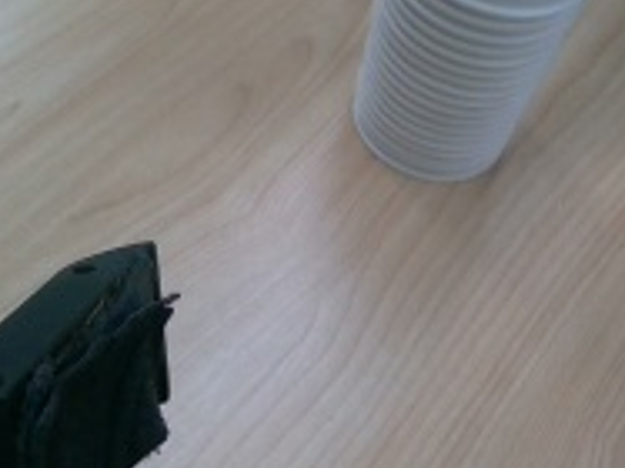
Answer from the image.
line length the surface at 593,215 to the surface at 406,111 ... 10.0 centimeters
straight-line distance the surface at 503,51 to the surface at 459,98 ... 2.6 centimeters
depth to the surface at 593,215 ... 31.5 centimeters
